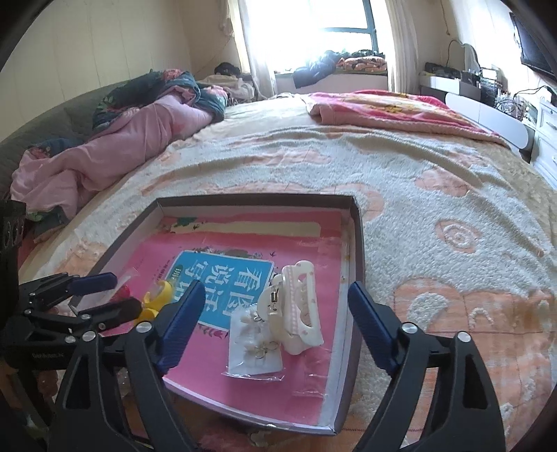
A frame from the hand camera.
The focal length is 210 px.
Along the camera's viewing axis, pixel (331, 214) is 0.25 metres out.
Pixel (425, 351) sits 0.05 metres from the camera.
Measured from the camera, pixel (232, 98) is 1.74 metres away.
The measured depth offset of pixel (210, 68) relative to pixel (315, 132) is 1.60 metres.
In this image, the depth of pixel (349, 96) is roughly 1.00 metres.
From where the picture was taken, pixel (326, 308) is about 0.17 metres away.
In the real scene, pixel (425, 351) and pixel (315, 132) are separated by 0.53 metres, point to point.
